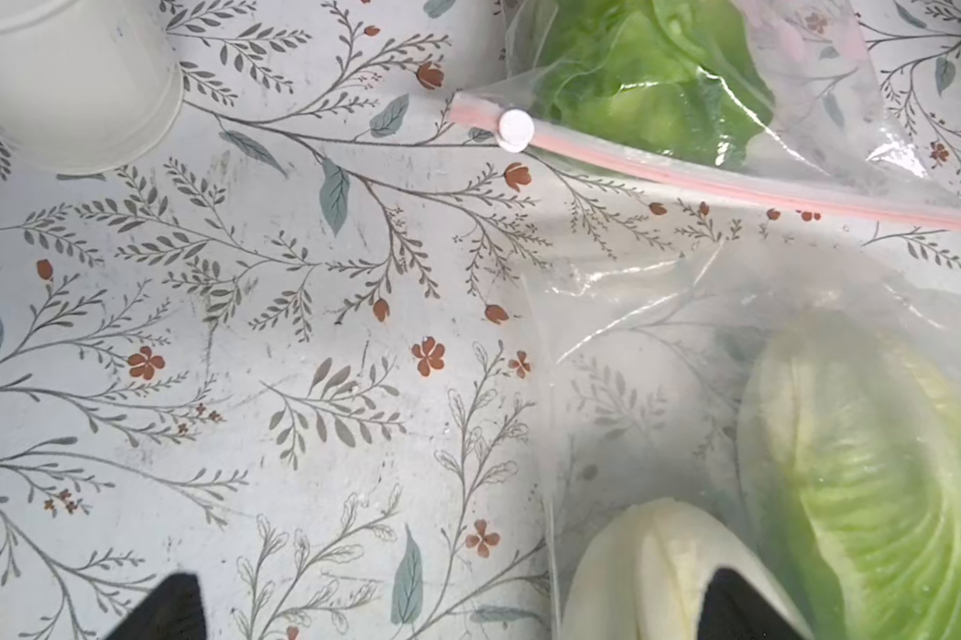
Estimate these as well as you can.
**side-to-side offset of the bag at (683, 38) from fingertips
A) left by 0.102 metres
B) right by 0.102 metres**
B

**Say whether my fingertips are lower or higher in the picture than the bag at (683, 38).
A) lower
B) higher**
A

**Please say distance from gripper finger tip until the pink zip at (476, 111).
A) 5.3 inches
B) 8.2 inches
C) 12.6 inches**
B

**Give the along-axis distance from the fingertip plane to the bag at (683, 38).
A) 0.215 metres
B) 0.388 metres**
A

